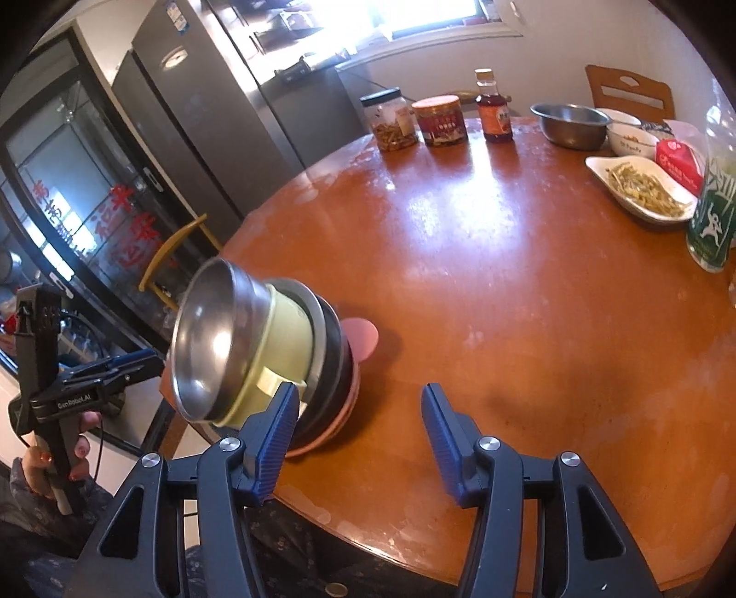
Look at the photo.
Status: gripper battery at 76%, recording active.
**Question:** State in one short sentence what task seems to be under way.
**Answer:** Someone seems to be using hand-held grippers to handle a stack of bowls or pots at a table.

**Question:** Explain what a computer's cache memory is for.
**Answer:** It keeps frequently used data close to the processor so it can be accessed faster.

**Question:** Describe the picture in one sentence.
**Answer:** A fisheye view shows a shiny reddish-brown table with a tilted stack of bowls or pots near its edge, jars, a bottle and dishes of food at the far side, and dark gripper jaws in the foreground.

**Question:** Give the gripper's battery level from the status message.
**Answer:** 76%

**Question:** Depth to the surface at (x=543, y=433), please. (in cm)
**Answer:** approximately 15.2 centimetres

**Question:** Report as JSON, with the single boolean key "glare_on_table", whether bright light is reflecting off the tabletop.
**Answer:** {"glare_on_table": true}

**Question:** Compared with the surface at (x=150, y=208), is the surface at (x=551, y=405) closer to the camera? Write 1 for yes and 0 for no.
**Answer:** 1

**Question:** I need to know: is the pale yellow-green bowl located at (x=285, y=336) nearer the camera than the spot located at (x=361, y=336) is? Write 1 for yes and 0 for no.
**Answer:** 1

